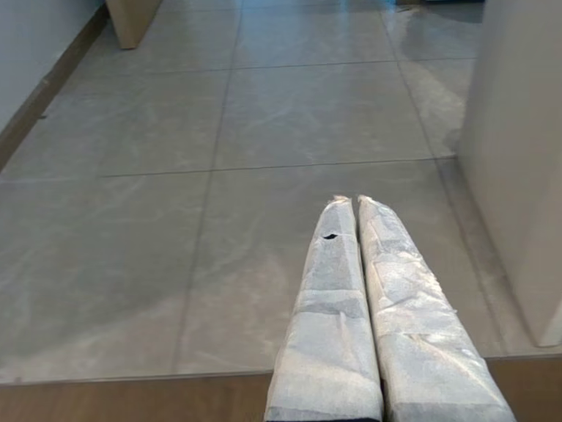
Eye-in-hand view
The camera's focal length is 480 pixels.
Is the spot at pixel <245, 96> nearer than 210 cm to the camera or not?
Yes.
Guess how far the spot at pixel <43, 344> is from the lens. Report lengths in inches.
That's 36.7 in.
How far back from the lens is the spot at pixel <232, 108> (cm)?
Estimated at 156.7 cm.
